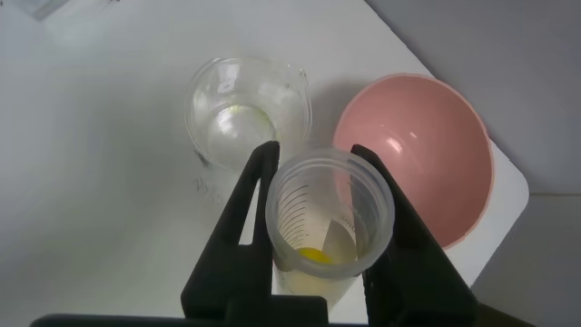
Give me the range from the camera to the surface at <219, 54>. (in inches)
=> ~11.4 inches
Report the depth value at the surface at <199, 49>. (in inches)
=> ~11.3 inches
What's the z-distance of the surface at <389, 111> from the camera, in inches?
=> ~11.0 inches
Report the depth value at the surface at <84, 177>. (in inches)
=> ~10.0 inches
